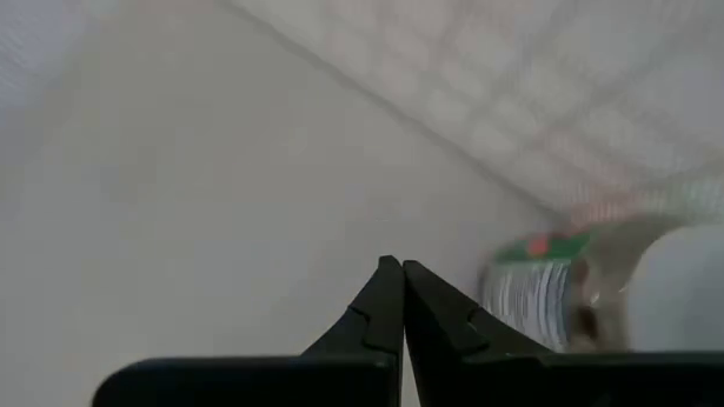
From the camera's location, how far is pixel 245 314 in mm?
184

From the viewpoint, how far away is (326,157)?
0.20 m

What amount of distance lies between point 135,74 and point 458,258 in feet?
0.64

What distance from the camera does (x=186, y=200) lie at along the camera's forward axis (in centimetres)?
19.3

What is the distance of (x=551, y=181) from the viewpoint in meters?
0.18

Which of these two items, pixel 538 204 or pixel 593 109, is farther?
pixel 538 204

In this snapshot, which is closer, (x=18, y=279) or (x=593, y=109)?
(x=593, y=109)

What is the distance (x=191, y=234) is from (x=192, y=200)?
1.7 cm

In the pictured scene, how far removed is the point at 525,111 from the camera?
152mm

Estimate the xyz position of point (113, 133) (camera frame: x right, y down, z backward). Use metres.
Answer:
(-0.127, -0.036, -0.198)

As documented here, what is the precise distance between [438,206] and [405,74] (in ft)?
0.22

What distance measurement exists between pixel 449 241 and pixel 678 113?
0.11 metres

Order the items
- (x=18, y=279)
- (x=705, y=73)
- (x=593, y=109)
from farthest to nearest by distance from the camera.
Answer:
(x=18, y=279) → (x=593, y=109) → (x=705, y=73)

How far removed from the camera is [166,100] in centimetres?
20.3

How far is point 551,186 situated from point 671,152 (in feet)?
0.20

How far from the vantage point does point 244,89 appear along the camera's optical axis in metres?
0.21

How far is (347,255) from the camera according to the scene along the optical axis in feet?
0.63

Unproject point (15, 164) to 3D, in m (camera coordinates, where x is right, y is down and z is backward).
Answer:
(-0.172, -0.020, -0.192)

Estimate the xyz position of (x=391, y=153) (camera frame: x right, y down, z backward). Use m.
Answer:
(0.016, -0.026, -0.202)

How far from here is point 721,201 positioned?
0.422 feet

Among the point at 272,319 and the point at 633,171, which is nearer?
the point at 633,171

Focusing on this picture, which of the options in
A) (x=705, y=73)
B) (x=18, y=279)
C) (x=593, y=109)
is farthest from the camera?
(x=18, y=279)

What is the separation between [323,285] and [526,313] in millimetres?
98
